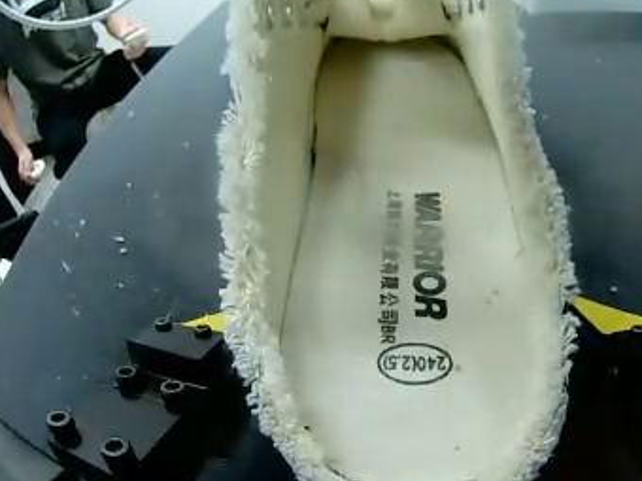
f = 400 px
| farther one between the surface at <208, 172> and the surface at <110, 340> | surface at <208, 172> |
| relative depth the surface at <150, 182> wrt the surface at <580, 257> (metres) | 0.093 |
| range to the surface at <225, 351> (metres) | 0.090 |
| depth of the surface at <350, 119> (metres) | 0.139 |
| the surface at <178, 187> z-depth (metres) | 0.205 |
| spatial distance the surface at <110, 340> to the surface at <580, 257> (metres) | 0.187 |
